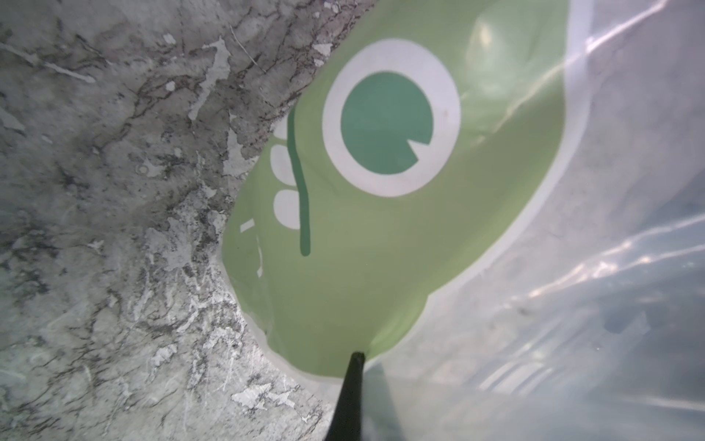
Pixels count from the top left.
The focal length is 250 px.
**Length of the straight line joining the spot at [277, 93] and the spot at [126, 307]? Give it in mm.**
approx. 151 mm

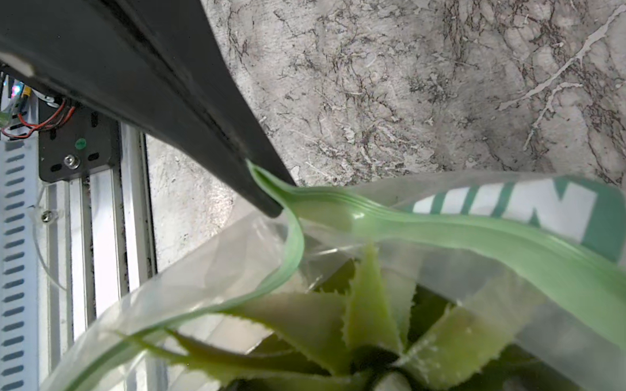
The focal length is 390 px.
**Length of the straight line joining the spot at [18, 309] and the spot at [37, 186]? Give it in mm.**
approx. 100 mm

